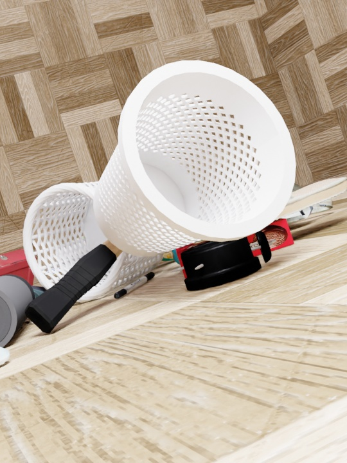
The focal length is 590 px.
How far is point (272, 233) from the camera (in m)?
0.84
